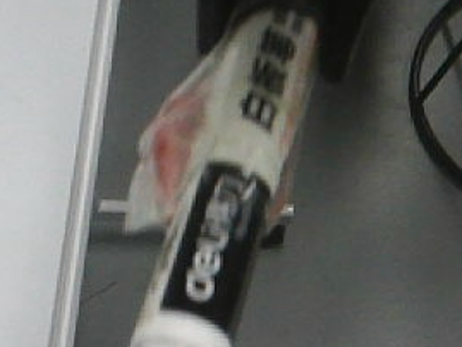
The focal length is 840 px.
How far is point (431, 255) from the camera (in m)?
1.227
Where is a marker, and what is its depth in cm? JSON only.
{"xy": [181, 346], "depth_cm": 12.1}
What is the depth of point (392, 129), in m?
1.316
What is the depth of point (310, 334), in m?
1.186
